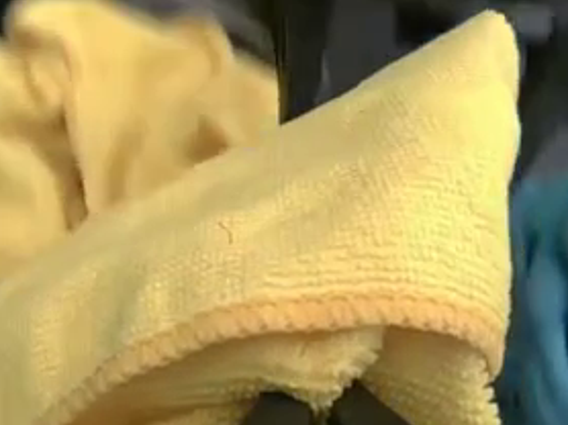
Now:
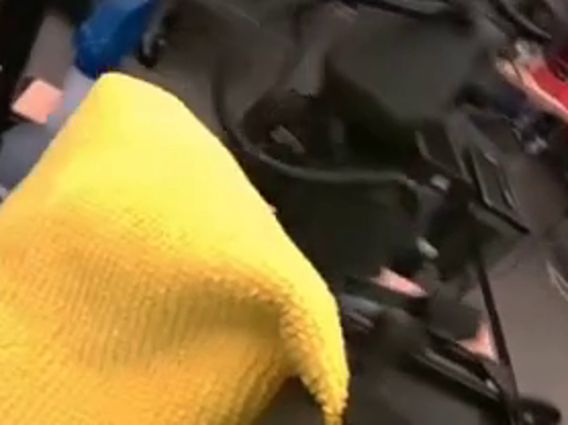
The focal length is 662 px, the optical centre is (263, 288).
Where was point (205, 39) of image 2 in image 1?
out of view
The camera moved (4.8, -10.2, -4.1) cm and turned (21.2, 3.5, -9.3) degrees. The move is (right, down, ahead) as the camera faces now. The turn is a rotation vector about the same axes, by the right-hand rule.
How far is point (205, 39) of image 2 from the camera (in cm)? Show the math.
In image 1: out of view, so can't triangulate
Estimated depth ≈ 294.2 cm
